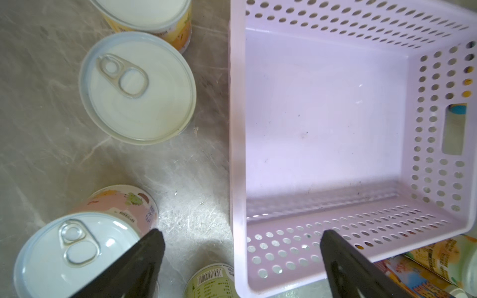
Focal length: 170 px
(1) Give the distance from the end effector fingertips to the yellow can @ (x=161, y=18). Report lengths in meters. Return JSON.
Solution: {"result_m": 0.152}
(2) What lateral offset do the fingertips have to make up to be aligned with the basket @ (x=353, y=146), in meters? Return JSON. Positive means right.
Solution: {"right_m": 0.179}
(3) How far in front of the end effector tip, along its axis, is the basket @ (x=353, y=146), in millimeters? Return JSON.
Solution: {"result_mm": 170}
